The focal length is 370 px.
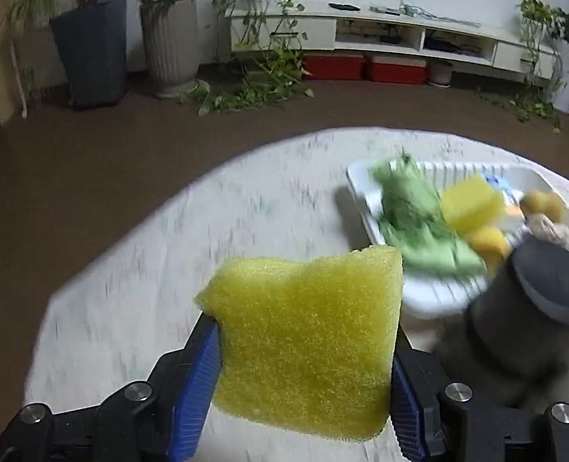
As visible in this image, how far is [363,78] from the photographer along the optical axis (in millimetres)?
1934

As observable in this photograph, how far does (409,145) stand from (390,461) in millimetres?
401

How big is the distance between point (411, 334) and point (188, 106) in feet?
5.334

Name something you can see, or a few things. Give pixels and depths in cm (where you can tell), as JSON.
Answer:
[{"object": "white tray", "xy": [426, 300]}, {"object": "yellow sponge", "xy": [305, 341], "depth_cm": 9.6}, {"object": "green cloth", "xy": [410, 215], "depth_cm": 29.5}]

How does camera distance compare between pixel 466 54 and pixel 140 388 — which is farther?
pixel 466 54

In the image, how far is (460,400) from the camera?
2.77 inches

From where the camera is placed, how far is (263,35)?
1.545 meters

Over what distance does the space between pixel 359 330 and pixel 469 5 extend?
2456mm

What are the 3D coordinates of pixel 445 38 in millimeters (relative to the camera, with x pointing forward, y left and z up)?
(1823, -944, 1141)

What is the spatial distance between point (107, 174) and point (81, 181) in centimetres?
10.5

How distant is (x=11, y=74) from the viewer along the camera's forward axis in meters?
1.579

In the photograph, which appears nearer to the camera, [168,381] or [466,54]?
[168,381]

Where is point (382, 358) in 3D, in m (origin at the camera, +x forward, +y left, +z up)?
(0.092, -0.026, -0.034)

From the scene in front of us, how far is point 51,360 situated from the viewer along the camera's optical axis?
23.9 cm

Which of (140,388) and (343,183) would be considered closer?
(140,388)

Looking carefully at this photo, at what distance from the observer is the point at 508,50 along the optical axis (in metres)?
1.671

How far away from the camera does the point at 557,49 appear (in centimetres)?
168.6

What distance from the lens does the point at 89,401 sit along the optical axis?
21.1 centimetres
